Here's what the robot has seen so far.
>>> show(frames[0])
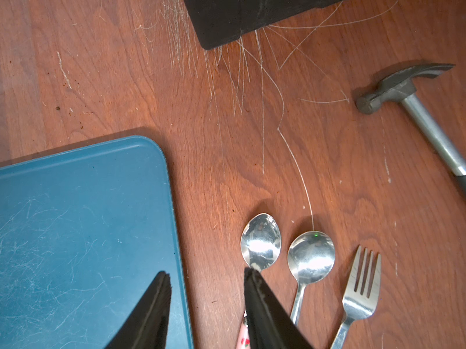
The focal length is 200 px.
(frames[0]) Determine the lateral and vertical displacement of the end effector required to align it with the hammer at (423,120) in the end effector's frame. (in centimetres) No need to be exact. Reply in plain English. 18 cm to the right and 5 cm up to line up with the hammer at (423,120).
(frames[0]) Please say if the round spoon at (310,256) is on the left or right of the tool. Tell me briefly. Right!
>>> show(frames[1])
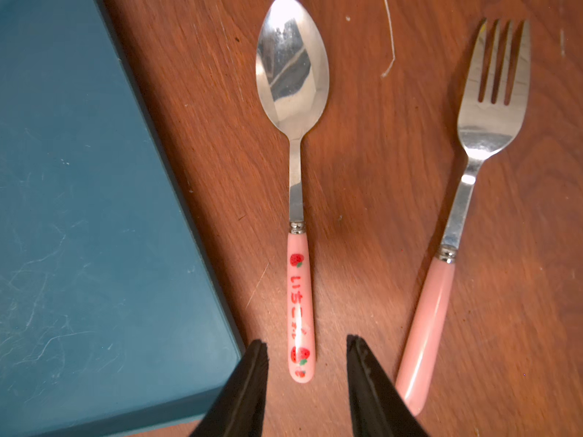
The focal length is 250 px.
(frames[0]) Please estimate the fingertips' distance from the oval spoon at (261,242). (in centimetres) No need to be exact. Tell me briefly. Looks like 9 cm.
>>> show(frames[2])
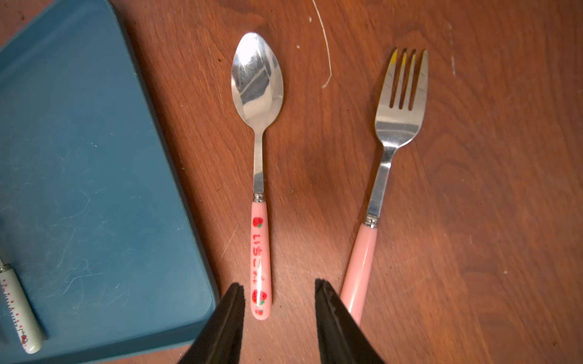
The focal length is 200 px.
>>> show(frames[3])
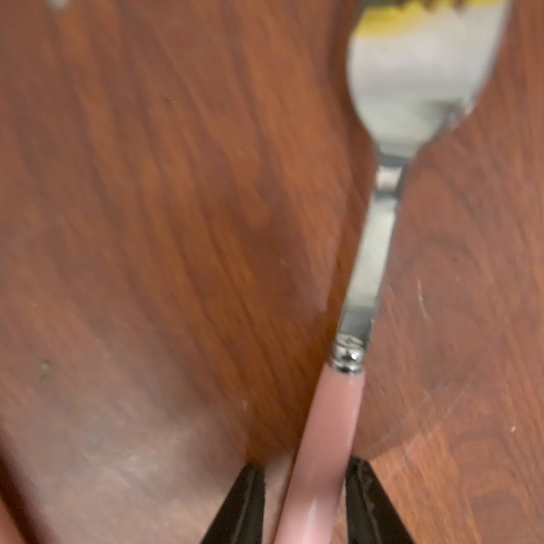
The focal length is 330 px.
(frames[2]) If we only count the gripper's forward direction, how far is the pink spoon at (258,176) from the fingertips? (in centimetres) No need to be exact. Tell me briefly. About 6 cm, forward only.
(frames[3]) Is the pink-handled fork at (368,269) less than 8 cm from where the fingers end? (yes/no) Yes.
